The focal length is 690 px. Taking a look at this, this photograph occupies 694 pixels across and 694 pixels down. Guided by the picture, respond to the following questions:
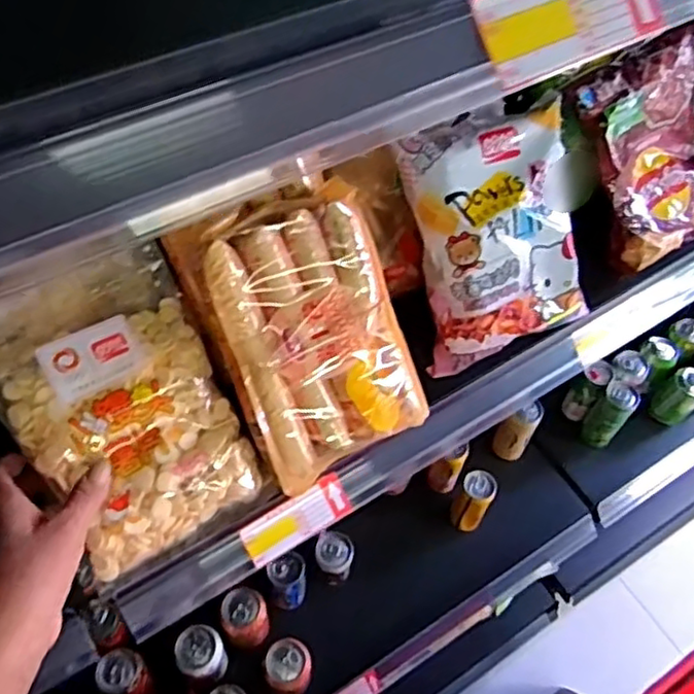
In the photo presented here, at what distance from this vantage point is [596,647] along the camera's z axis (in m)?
1.487

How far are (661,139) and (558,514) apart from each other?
70.5 centimetres

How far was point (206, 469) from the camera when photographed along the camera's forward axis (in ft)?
1.689

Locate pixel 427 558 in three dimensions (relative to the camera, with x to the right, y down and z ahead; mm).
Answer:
(134, 352, 1142)

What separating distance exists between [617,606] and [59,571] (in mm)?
1461

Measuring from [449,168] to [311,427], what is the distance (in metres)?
0.240

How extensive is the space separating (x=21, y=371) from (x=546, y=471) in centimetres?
95.9

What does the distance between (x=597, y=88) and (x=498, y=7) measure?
436mm

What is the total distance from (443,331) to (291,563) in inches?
19.66

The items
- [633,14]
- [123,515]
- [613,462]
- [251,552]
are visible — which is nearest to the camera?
[633,14]

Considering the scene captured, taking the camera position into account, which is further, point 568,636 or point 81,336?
point 568,636

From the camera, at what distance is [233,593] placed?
0.955 meters

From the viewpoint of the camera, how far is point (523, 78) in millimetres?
273

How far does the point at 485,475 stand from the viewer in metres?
1.062

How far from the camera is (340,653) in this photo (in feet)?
3.511

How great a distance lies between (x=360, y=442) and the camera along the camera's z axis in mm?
559

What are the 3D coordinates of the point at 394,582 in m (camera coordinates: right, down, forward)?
(0.079, 0.386, 1.126)

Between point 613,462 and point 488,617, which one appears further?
point 488,617

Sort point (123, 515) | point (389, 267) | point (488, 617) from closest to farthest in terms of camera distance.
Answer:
point (123, 515) → point (389, 267) → point (488, 617)

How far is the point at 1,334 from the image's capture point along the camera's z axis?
0.519 metres

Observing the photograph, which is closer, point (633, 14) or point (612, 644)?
point (633, 14)

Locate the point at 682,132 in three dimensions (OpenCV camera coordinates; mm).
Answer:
(356, -228, 729)

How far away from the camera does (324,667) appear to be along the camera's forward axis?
3.464ft
